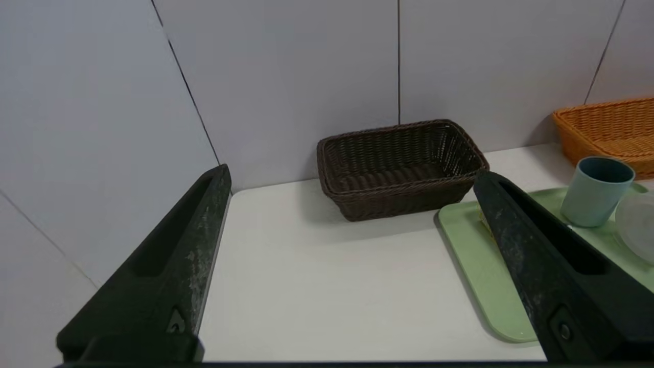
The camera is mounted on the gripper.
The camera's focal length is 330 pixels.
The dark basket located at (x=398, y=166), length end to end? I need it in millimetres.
293 millimetres
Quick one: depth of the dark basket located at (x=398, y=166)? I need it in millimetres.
739 millimetres
